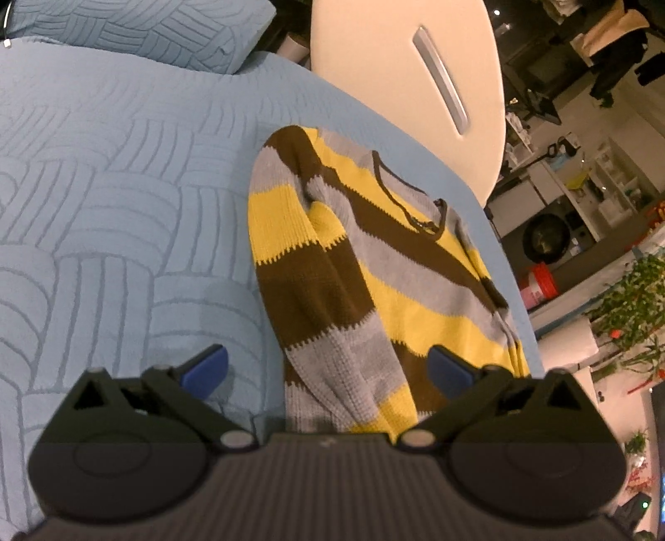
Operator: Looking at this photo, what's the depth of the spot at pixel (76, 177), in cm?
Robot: It's about 16.4 centimetres away.
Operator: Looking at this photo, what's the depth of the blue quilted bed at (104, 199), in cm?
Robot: It's about 17.3 centimetres away.
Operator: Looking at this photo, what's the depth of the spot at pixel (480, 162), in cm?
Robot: It's about 99.0 centimetres away.
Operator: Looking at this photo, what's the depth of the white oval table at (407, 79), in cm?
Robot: It's about 78.3 centimetres away.
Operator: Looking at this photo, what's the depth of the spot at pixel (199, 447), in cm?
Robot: It's about 5.4 centimetres away.
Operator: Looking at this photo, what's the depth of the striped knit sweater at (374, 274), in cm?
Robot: It's about 31.1 centimetres away.
